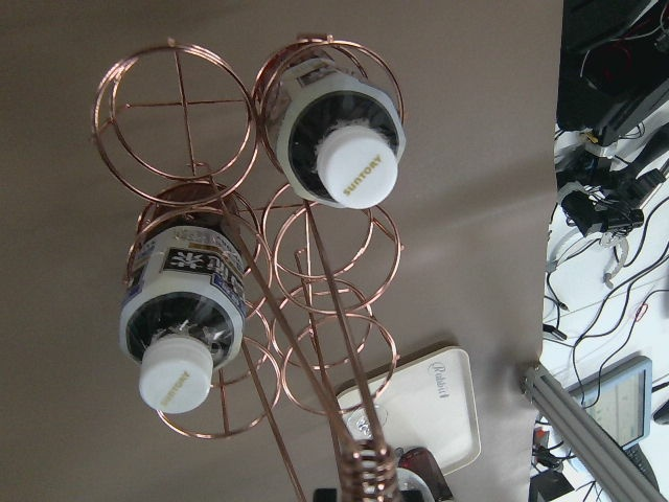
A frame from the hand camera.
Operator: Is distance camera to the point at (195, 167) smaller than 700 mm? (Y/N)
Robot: Y.
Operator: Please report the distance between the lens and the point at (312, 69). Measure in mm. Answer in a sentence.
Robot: The estimated depth of the point at (312, 69) from the camera is 259 mm.
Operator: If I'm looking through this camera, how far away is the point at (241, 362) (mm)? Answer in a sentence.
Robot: The point at (241, 362) is at a depth of 617 mm.
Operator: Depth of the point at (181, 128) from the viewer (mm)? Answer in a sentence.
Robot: Along the camera's viewing axis, the point at (181, 128) is 451 mm out.
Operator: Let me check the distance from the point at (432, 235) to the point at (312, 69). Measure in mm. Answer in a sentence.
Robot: As the crow flies, the point at (432, 235) to the point at (312, 69) is 382 mm.
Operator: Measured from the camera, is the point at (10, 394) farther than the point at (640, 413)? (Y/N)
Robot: N.
